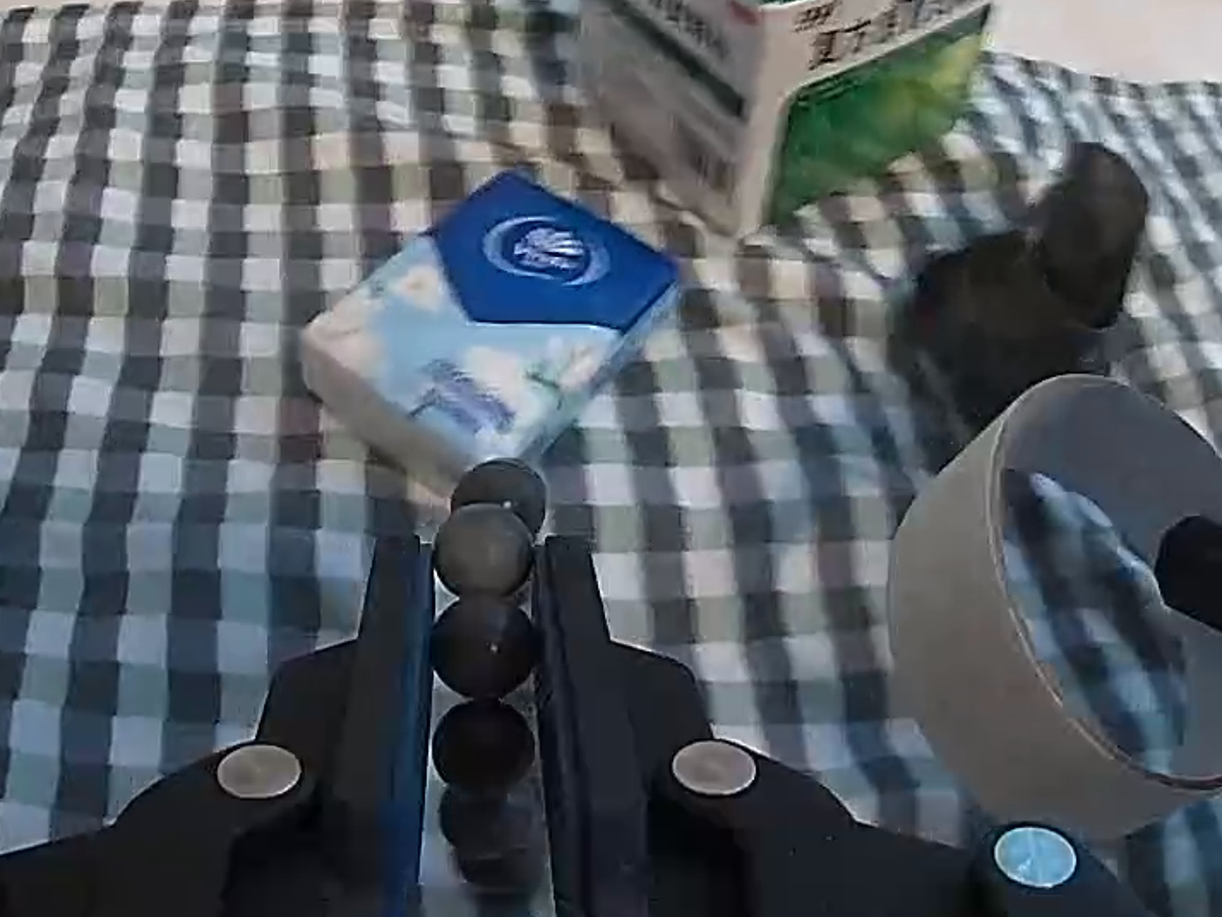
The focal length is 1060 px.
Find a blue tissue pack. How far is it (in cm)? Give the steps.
Pixel: (496, 328)
Endpoints: (401, 251), (582, 411)
Size in pixels = √((582 - 401)² + (411 - 251)²) = 242 px
Physical size ≈ 5.3 cm
Distance from the camera = focal length × physical size / size in pixels = 1060 × 5.3 / 242 = 23.2 cm
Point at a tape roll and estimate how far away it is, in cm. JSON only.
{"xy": [958, 619], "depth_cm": 15.0}
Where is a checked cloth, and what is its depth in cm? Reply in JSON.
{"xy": [105, 225], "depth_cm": 25.3}
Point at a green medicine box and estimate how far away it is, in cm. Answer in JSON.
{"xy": [787, 2], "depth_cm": 21.0}
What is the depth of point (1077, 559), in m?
0.21
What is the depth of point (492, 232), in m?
0.24
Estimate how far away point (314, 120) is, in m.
0.28
